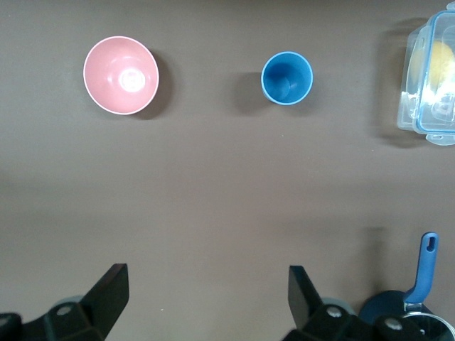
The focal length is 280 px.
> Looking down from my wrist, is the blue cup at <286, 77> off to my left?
No
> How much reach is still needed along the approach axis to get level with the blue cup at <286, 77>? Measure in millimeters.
Approximately 382 millimeters
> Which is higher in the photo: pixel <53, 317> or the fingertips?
The fingertips
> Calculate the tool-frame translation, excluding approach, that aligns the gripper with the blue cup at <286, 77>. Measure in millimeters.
124 millimeters right, then 195 millimeters up
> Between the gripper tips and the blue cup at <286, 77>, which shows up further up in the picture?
The blue cup at <286, 77>
